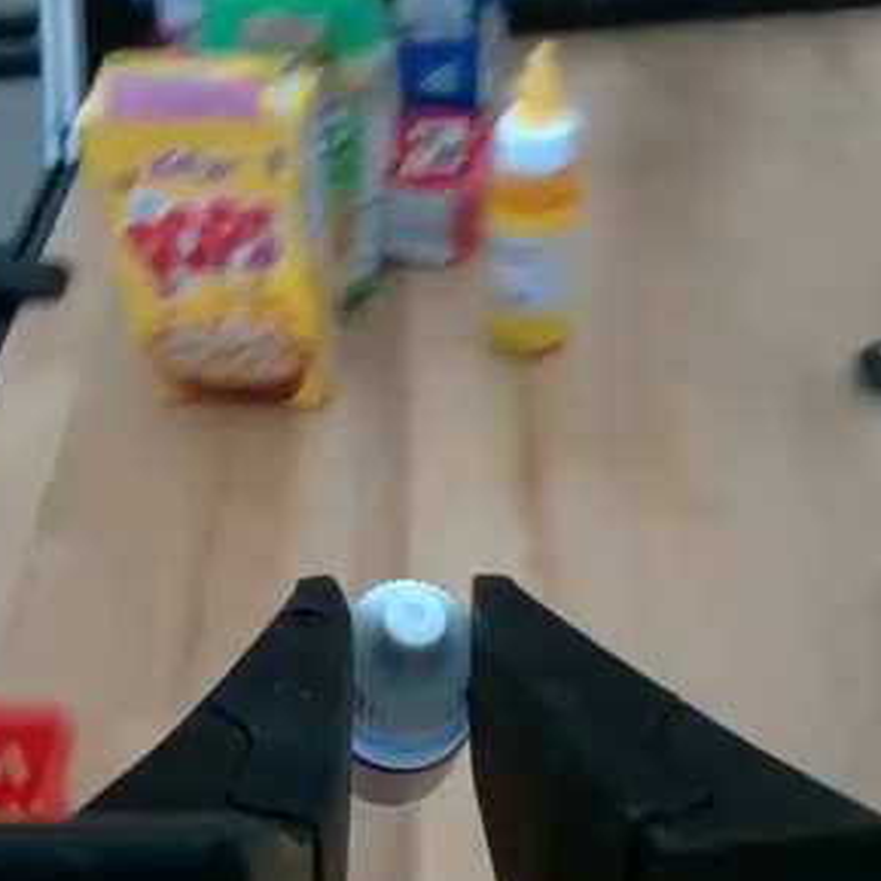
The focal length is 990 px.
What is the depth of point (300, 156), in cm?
32.6
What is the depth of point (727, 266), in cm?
42.6
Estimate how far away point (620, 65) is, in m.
0.563
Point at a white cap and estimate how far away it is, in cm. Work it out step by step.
Position in the image: (410, 617)
Opposite edges: (413, 580), (413, 769)
Span in the image = 769 - 580 = 189 px
Real span: about 1.9 cm
Depth = focal length * real span / span in the image = 990 * 1.9 / 189 = 10.0 cm
